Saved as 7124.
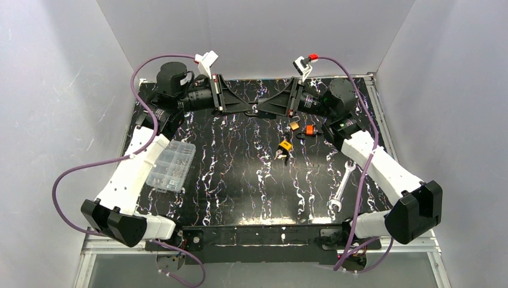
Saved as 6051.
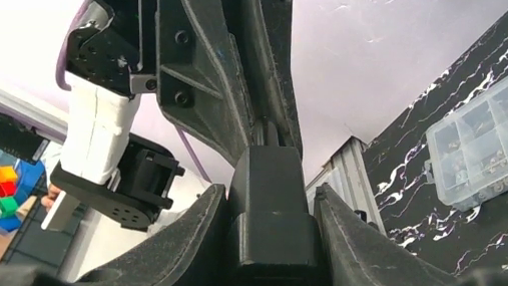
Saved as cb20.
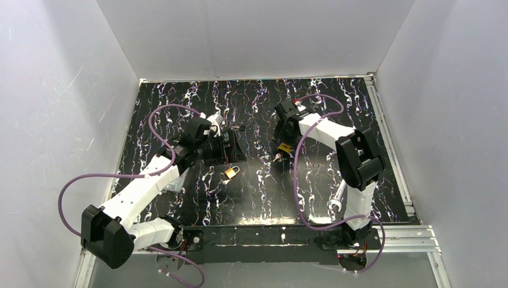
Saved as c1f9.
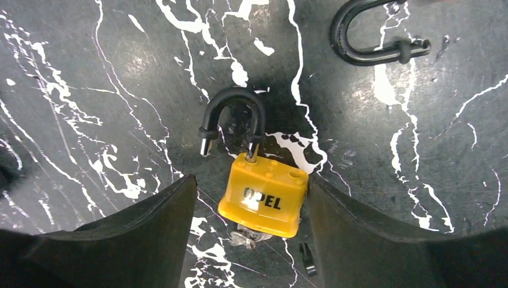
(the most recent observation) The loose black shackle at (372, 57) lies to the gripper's right.
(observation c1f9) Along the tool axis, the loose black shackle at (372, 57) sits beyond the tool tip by 1.1 inches.
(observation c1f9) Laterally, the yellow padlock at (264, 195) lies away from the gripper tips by 0.5 inches right.
